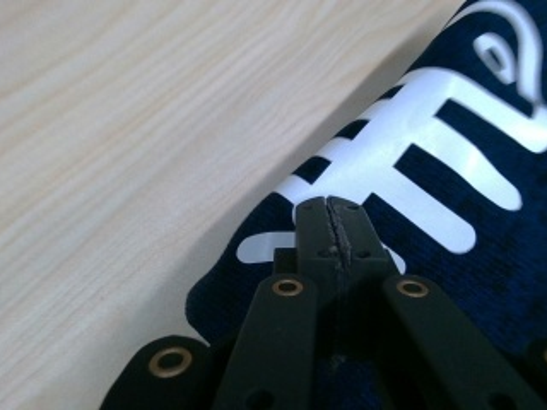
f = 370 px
### What depth would a depth sensor at the camera report for the point at (322, 106), in mm?
Close to 187 millimeters.

### What's the distance between the point at (505, 58) and the point at (188, 207), in mm?
roughly 143 millimeters

### Depth comparison between the point at (505, 58) and the point at (281, 257): which is farther?
The point at (505, 58) is the farther one.

### which one closer to camera, the point at (111, 113) or the point at (433, 55)?
The point at (433, 55) is closest.

